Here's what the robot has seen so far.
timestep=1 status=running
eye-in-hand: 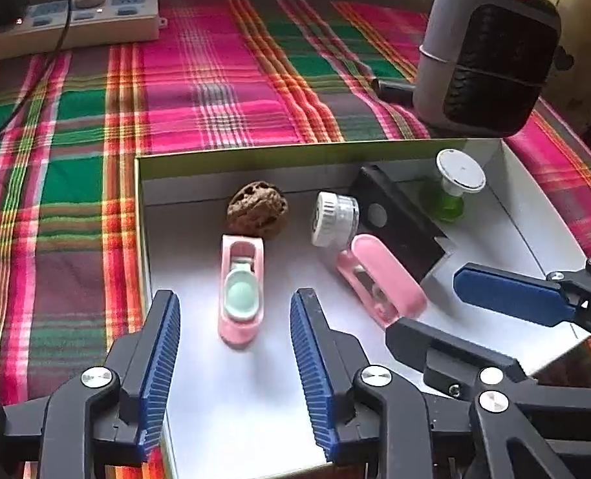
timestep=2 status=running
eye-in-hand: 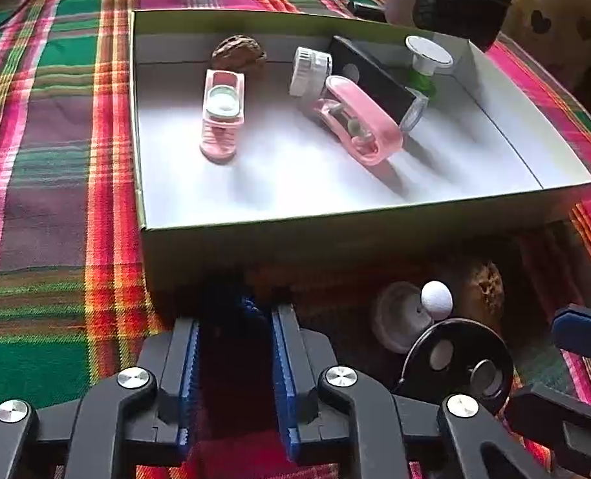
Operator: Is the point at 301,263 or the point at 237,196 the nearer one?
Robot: the point at 301,263
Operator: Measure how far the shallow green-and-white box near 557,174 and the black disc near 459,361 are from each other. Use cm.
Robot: approx. 16.4 cm
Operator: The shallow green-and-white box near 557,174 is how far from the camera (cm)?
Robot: approx. 21.1 cm
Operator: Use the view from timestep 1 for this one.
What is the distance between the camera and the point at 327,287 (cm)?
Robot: approx. 19.5 cm
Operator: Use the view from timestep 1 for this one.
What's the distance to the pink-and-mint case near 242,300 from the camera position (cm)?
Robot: approx. 15.5 cm
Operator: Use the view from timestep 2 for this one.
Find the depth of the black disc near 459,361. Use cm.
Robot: approx. 12.1 cm
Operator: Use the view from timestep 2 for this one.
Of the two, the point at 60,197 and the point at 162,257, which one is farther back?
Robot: the point at 60,197
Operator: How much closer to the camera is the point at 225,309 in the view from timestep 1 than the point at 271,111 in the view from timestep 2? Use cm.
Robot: 4.3 cm
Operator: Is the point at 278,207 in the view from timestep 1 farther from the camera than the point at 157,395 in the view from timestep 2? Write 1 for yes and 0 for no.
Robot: 1
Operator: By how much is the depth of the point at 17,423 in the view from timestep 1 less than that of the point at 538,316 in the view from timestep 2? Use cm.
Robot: 10.4 cm
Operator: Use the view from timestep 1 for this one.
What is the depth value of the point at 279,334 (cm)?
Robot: approx. 17.4 cm
